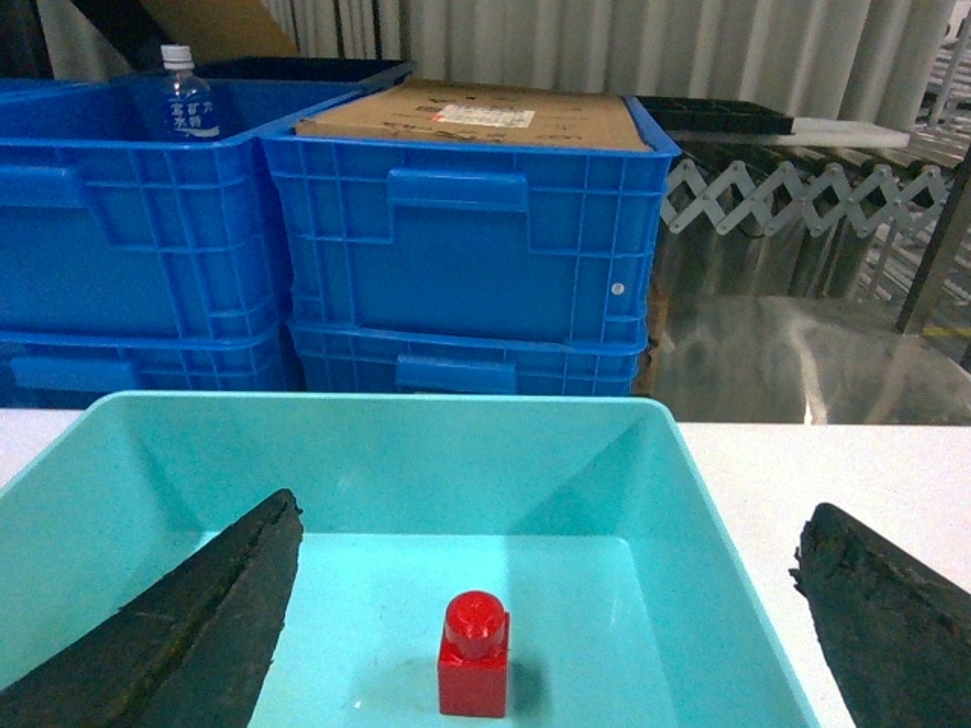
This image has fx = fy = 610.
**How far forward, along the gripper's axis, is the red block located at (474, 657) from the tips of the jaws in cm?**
Looks like 9.0 cm.

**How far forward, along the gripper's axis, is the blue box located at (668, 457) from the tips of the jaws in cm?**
Looks like 18.0 cm.

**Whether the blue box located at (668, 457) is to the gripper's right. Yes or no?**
yes

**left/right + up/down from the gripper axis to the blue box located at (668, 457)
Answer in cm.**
You'd move 8.0 cm right and 12.6 cm down.

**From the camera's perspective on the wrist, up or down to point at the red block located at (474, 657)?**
It's down.

